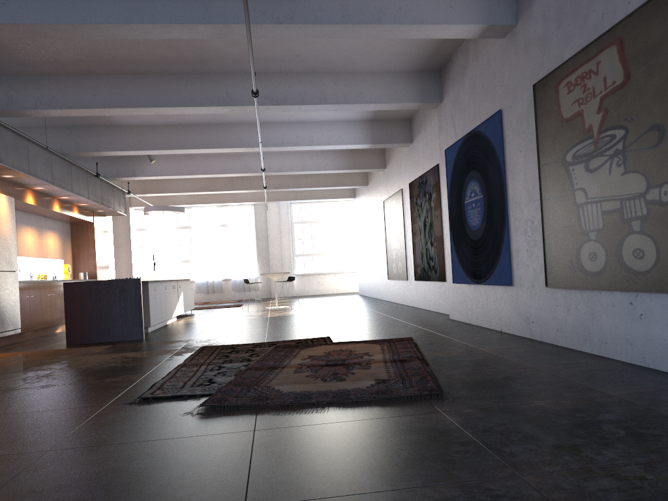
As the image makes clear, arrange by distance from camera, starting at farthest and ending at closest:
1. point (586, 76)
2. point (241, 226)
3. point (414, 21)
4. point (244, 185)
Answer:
point (241, 226)
point (244, 185)
point (414, 21)
point (586, 76)

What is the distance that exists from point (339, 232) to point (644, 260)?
19495mm

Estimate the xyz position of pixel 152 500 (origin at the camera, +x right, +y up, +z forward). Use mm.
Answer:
(-829, -955, 2323)

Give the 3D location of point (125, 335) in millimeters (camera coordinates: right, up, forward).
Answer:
(-3622, -1127, 8982)

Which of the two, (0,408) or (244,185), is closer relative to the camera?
(0,408)

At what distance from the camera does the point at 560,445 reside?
270 centimetres

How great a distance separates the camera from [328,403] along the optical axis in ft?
12.4

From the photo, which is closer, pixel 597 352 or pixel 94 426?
pixel 94 426

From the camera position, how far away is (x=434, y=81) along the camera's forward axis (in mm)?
9202

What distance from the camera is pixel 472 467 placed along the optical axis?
248 cm

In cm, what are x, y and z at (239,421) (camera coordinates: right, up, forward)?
(-72, -96, 351)

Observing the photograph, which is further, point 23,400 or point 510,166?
point 510,166

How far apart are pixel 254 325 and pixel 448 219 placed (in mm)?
3902

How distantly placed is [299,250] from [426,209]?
12670 mm

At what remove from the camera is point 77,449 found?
3.11 meters

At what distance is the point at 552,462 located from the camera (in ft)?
8.14

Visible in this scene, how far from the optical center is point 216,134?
11.5 m

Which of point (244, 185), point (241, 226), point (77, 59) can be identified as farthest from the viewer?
point (241, 226)

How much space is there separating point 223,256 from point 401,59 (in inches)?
616

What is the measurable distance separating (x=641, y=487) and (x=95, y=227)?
14360 mm

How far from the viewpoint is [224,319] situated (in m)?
12.4

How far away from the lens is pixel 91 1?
5.72 meters

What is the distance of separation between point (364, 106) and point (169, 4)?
390 centimetres
